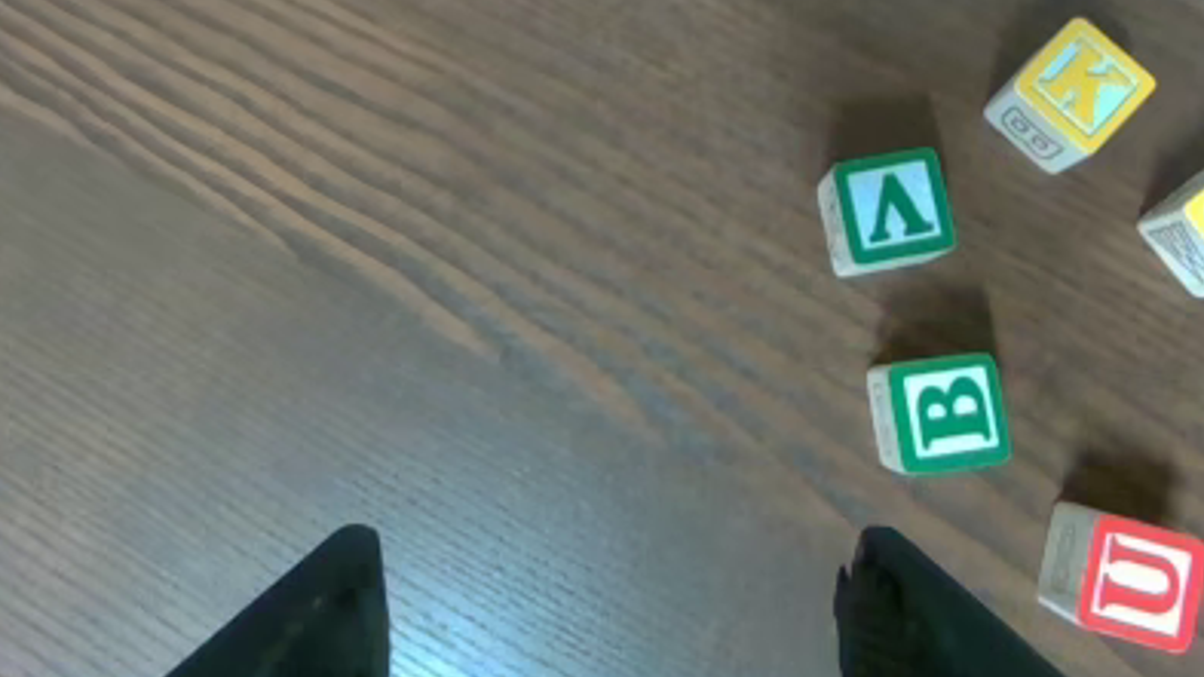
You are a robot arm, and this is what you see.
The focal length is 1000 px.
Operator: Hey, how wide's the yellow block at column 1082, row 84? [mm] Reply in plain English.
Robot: Around 30mm across.
